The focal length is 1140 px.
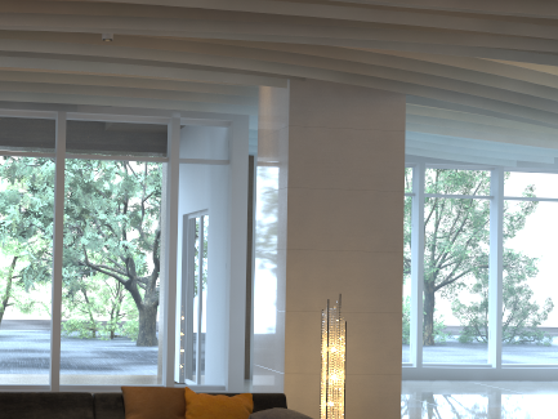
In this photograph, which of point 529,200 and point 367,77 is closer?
point 367,77

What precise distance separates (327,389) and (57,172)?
4.64m

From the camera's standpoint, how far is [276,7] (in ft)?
27.5

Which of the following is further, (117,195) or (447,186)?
(447,186)

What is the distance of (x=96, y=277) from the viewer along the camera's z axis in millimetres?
13665

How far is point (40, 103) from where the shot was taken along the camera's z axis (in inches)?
525

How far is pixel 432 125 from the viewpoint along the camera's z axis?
1507 cm

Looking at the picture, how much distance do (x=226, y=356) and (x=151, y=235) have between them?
1.74 m

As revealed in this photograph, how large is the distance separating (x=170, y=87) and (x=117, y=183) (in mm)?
1628

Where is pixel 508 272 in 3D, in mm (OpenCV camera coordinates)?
(3797, 1057, 19369)

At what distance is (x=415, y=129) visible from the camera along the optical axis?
1488cm

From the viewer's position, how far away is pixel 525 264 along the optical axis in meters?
19.4

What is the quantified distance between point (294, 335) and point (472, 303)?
8212 millimetres

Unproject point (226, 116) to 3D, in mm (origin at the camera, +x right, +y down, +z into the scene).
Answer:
(-650, -1131, 13978)

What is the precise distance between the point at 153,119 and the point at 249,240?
450 cm

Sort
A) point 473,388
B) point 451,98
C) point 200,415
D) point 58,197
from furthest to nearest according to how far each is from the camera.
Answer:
point 473,388, point 58,197, point 451,98, point 200,415

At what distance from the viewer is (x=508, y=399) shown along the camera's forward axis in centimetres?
1591

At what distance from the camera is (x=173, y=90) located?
42.6 ft

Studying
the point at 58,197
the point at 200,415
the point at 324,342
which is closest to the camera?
the point at 200,415

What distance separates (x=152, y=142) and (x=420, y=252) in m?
6.29

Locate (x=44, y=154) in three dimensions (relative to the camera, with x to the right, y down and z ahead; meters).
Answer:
(-2.80, -0.66, 13.50)

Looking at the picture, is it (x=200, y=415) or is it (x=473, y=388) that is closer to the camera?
(x=200, y=415)

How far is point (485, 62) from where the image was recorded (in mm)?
12043
